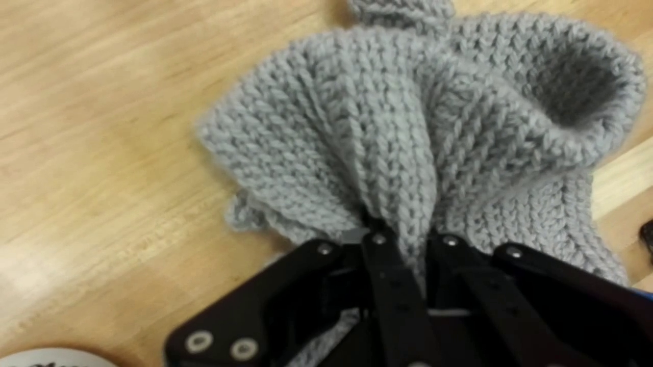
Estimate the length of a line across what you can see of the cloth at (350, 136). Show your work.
Real size ~ 14.7 cm
Edge pixels: (200, 123), (601, 159)
Apparent size = sqrt((601 - 200)**2 + (159 - 123)**2) = 403 px
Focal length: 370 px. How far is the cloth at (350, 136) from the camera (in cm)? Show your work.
Depth = focal length * real size / apparent size = 370 * 14.7 / 403 = 13.5 cm
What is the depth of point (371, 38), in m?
0.131
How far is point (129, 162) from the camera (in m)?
0.147
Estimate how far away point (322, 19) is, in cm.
15.1
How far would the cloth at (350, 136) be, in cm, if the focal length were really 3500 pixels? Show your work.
Depth = focal length * real size / apparent size = 3500 * 14.7 / 403 = 127.7 cm
